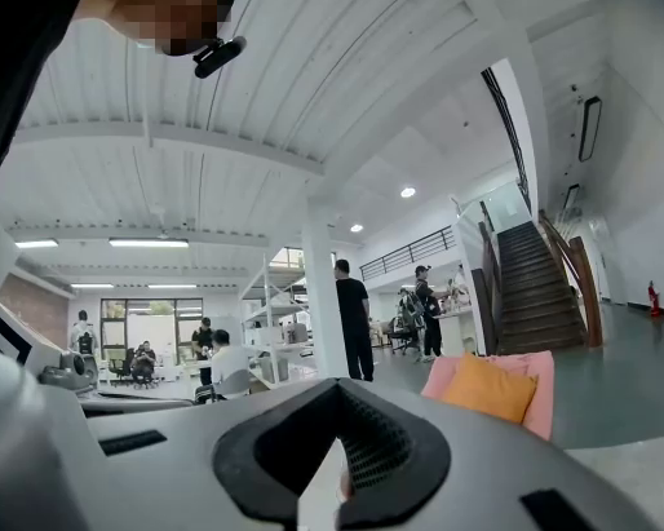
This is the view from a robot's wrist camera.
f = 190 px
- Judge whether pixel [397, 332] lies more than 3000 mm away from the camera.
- Yes.
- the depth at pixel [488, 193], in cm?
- Approx. 565.8 cm.
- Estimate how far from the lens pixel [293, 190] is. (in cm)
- Approx. 263.1 cm.
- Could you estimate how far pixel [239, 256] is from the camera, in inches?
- Approx. 175.7 in.
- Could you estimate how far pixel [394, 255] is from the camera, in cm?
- Approx. 785.3 cm.
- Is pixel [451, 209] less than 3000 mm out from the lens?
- No.
